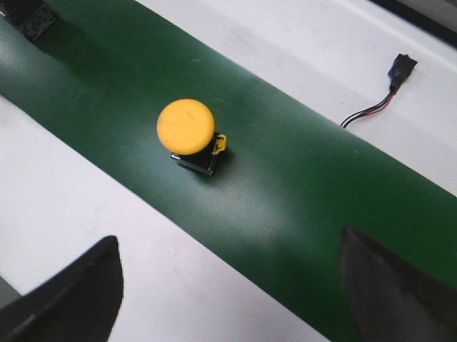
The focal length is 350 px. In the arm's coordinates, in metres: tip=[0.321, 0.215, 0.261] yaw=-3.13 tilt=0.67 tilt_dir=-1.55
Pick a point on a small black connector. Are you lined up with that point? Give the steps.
Small black connector: at (402, 68)
Going straight down, the gripper lands at: (236, 269)
Gap right in the image ≈ 0.173 m
Gap up in the image ≈ 0.196 m
Image right, in the arm's axes = (cos(yaw), sin(yaw)) = (cos(-3.13), sin(-3.13)) = (-1.000, -0.012)
Image up, in the arm's axes = (-sin(yaw), cos(yaw)) = (0.012, -1.000)
Move = gap right · image right + gap up · image up = 0.173 · (-1.000, -0.012) + 0.196 · (0.012, -1.000) = (-0.171, -0.198) m
New position = tip + move = (0.321, 0.215) + (-0.171, -0.198) = (0.150, 0.017) m
Length of the move = √((-0.171)² + (-0.198)²) = 0.262 m
Lined up (within 0.02 m)? 0.262 ≥ 0.02, so no
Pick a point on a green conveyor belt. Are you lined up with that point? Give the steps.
Green conveyor belt: at (295, 178)
Going straight down, the gripper lands at: (236, 269)
Gap right in the image ≈ 0.050 m
Gap up in the image ≈ 0.070 m
Image right, in the arm's axes = (cos(yaw), sin(yaw)) = (cos(-3.13), sin(-3.13)) = (-1.000, -0.012)
Image up, in the arm's axes = (-sin(yaw), cos(yaw)) = (0.012, -1.000)
Move = gap right · image right + gap up · image up = 0.050 · (-1.000, -0.012) + 0.070 · (0.012, -1.000) = (-0.049, -0.071) m
New position = tip + move = (0.321, 0.215) + (-0.049, -0.071) = (0.272, 0.144) m
Length of the move = √((-0.049)² + (-0.071)²) = 0.086 m
Lined up (within 0.02 m)? 0.086 ≥ 0.02, so no
